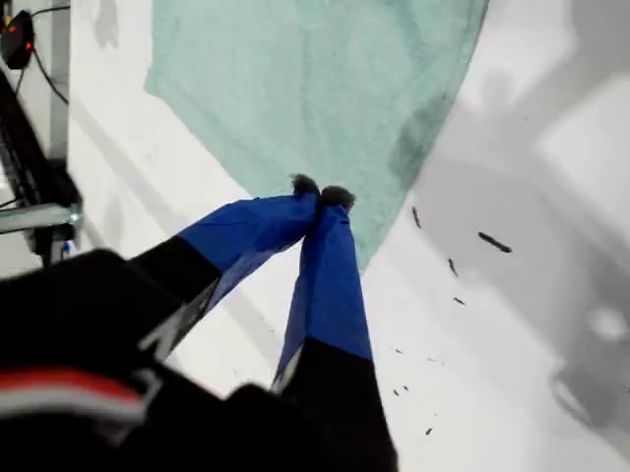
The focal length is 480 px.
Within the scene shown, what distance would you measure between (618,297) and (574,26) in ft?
0.333

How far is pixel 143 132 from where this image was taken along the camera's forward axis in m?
0.435

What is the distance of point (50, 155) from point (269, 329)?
0.491 m

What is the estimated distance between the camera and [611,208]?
0.589 ft

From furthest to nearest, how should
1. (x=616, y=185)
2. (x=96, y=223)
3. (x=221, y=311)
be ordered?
(x=96, y=223)
(x=221, y=311)
(x=616, y=185)

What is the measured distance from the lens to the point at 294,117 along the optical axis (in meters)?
0.284

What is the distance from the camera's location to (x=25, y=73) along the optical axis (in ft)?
2.179

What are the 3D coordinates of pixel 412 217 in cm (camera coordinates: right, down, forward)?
(4.9, -0.9, 23.4)

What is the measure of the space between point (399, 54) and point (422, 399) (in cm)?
17.3

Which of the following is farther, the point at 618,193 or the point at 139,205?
the point at 139,205

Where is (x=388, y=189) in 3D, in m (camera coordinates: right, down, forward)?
(0.038, -0.024, 0.240)

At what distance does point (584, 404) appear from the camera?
0.661 ft

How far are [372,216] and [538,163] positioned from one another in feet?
0.275

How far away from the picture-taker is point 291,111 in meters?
0.285

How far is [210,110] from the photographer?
0.350 metres

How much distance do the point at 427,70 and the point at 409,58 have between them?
0.037ft

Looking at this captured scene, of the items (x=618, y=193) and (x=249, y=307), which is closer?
(x=618, y=193)

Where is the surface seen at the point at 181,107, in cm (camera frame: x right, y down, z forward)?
(-10.1, -10.1, 37.8)

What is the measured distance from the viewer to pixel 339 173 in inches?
10.33

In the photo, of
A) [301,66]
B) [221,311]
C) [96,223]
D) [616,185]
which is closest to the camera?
[616,185]

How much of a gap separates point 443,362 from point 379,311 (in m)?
0.041

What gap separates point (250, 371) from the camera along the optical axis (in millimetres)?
369

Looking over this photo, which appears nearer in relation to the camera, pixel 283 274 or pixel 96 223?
pixel 283 274
